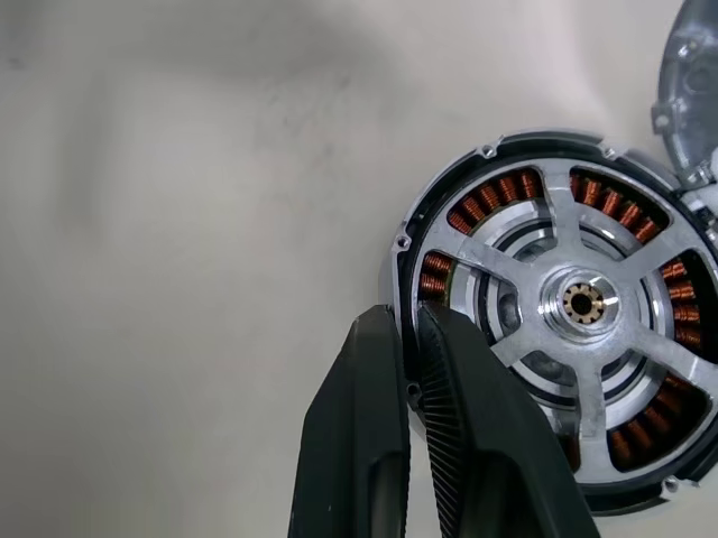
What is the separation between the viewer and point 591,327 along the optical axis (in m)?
0.09

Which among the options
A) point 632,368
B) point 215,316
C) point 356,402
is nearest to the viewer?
point 356,402

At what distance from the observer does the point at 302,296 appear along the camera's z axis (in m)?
0.13

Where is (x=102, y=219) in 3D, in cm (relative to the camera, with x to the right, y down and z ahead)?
(-7.4, -1.5, 12.9)

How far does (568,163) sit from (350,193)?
0.06 metres

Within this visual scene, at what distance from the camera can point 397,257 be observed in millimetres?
100

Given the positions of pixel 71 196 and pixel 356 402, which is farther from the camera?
pixel 71 196

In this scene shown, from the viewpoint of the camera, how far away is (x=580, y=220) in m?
0.10

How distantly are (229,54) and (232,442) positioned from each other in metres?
0.12

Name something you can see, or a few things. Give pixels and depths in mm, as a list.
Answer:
- spoked rotor (583, 308): 96 mm
- motor housing (504, 157): 105 mm

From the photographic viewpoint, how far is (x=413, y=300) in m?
0.10

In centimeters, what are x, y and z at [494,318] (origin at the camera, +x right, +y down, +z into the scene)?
(3.2, 1.1, 10.0)

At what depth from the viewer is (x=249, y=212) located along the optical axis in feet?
0.44

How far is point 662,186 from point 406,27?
0.327 ft

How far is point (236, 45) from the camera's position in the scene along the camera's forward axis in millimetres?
147

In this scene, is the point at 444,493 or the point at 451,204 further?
the point at 451,204

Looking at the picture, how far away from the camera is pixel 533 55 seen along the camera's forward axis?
6.14 inches

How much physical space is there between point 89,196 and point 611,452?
152mm
